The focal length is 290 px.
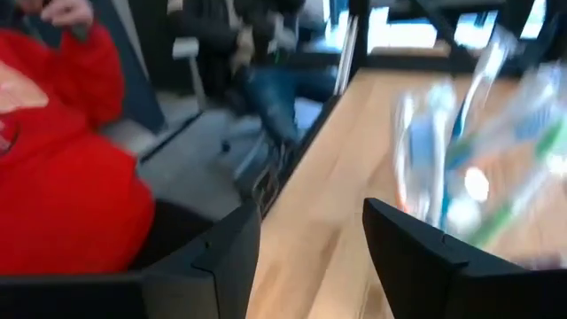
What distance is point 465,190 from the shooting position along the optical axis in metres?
0.224

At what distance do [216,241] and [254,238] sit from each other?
22 mm

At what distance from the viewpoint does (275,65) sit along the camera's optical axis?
28.96 inches

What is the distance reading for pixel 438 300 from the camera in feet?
0.204

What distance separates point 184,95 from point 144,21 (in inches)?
26.43

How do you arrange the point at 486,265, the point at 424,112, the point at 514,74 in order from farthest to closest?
1. the point at 514,74
2. the point at 424,112
3. the point at 486,265

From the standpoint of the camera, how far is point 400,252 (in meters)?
0.077

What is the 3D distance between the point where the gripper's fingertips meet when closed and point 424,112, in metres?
0.134

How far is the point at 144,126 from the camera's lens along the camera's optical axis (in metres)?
2.079

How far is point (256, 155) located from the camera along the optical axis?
5.459 ft

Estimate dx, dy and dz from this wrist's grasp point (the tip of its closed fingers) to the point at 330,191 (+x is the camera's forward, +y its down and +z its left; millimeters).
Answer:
(263, 24, -43)

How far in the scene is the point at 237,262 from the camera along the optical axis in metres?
0.074

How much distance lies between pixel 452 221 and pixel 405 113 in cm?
8.6

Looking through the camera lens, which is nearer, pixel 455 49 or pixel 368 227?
pixel 368 227

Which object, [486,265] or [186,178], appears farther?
[186,178]

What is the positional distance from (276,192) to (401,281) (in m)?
0.297

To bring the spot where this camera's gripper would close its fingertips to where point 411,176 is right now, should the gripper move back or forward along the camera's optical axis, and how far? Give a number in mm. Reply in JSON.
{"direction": "forward", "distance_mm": 106}

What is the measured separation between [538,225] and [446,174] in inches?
5.82

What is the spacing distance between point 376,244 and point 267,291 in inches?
8.58

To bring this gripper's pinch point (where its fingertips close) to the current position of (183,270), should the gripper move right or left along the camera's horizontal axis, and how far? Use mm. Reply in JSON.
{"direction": "left", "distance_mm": 32}

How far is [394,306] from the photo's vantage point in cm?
8.2

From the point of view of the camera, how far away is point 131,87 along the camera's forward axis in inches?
76.48

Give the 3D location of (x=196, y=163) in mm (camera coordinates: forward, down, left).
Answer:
(1834, 30, 596)

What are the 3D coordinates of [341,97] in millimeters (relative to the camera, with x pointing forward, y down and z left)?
(565, -121, -103)

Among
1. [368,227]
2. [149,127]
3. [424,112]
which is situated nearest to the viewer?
[368,227]

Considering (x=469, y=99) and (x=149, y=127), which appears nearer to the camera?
(x=469, y=99)

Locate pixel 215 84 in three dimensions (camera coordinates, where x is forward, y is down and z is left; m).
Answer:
(1.344, -0.348, 0.346)
